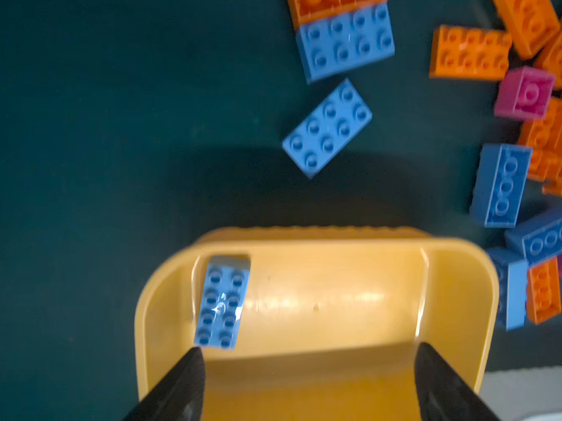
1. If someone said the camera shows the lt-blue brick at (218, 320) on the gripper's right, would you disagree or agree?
disagree
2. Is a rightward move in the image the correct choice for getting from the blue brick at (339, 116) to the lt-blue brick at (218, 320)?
no
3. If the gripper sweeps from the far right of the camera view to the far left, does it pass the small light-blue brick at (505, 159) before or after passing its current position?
before
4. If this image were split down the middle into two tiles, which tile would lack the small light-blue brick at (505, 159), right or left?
left
